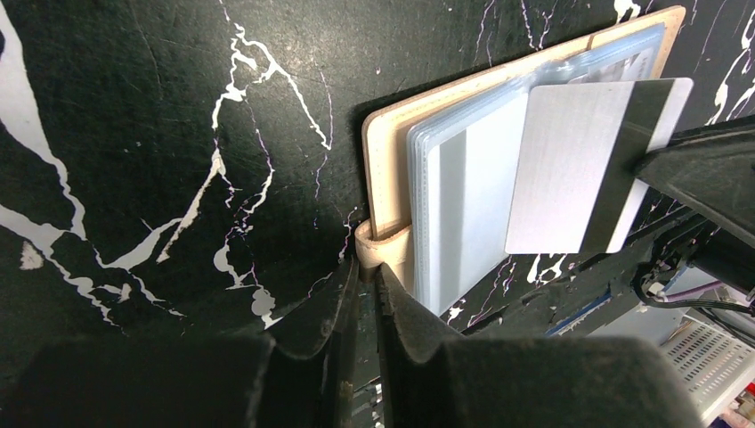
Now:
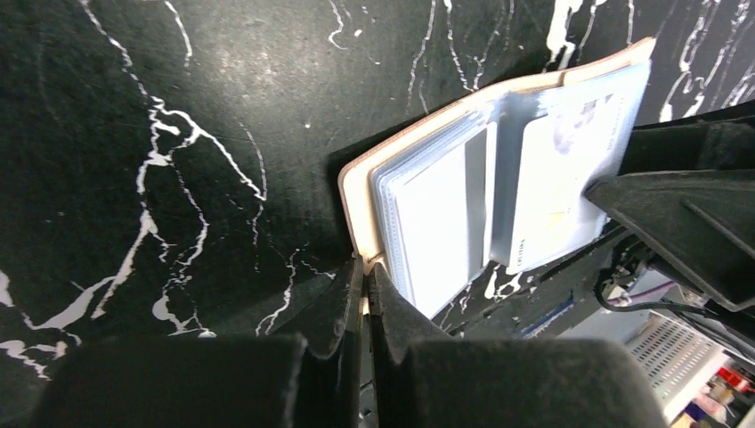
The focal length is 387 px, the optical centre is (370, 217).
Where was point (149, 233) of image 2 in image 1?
[217, 174]
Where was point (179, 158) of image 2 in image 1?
[253, 94]
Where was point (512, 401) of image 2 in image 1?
on the gripper
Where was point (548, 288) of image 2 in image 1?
[587, 279]
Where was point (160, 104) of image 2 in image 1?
[241, 33]
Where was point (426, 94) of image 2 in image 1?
[492, 49]
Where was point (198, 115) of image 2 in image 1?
[276, 49]
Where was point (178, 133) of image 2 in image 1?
[255, 67]
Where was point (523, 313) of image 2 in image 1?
[562, 303]
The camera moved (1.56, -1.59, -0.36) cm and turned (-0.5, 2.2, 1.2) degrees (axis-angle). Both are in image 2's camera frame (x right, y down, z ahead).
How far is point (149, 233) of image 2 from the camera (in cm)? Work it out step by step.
Match in image 1: (217, 174)
Lens distortion: small
With the camera's turn undone = (217, 174) rotated by (0.5, -2.2, -1.2) degrees = (198, 173)
Parallax in y = 173 − 233 = -60 px
Pixels from centre = 173 − 217 = -44 px
Depth = (focal length × move down − pixels from centre × move ahead) / parallax = (387 × (-1.59) − (-44) × (-0.36)) / (-60) = (-615.33 − 15.84) / (-60) = -631.17 / (-60) = 10.5 cm
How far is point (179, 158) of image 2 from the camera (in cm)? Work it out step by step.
Match in image 1: (253, 94)
Lens distortion: small
With the camera's turn undone = (253, 94) rotated by (0.5, -2.2, -1.2) degrees = (234, 91)
Parallax in y = 91 − 158 = -67 px
Pixels from centre = 91 − 217 = -126 px
Depth = (focal length × move down − pixels from centre × move ahead) / parallax = (387 × (-1.59) − (-126) × (-0.36)) / (-67) = (-615.33 − 45.36) / (-67) = -660.69 / (-67) = 9.9 cm
